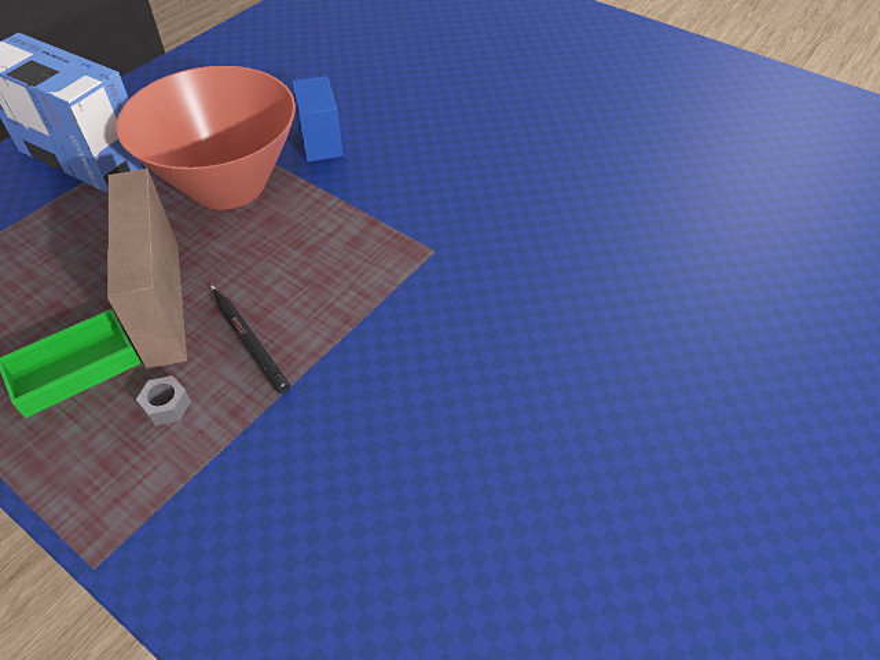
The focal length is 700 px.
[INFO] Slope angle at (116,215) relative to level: 1 degree
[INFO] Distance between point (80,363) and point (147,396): 8.1 centimeters
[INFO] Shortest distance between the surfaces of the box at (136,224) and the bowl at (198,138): 1.1 centimeters
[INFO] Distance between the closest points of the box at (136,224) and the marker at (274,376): 2.7 centimeters
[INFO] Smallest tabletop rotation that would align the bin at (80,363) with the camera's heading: 55 degrees
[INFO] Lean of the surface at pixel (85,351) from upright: 90 degrees
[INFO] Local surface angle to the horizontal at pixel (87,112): 90 degrees
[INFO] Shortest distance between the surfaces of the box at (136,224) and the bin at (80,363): 0.5 centimeters
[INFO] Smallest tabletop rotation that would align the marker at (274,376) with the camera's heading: 36 degrees
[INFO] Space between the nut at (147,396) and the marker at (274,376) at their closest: 5.9 centimeters
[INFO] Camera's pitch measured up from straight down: 39 degrees
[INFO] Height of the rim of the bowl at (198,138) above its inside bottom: 8.0 centimeters
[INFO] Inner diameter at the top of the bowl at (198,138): 15.9 centimeters
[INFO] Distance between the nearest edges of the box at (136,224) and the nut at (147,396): 2.5 centimeters
